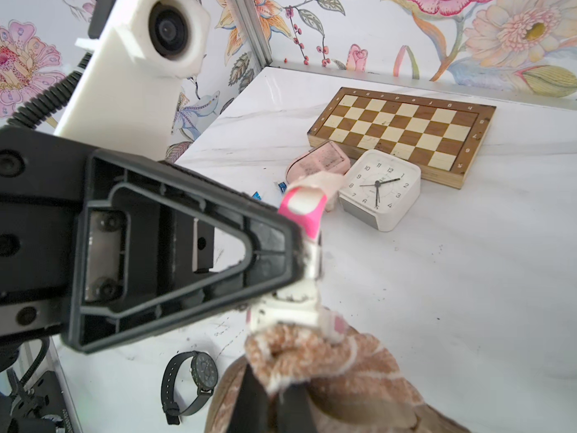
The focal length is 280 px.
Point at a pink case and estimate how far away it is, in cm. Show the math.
Pixel: (320, 162)
Opposite edges: (288, 167), (347, 156)
Apparent size = √((347 - 288)² + (167 - 156)²) = 60 px
Real size ≈ 8.7 cm
Distance = focal length × real size / apparent size = 280 × 8.7 / 60 = 40.6 cm
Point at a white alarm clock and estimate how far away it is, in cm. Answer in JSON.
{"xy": [380, 190], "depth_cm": 36.9}
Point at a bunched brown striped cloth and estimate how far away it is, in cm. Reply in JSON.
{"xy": [315, 361], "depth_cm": 7.6}
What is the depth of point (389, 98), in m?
0.465
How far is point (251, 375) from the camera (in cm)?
7.7
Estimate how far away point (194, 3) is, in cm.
11.8
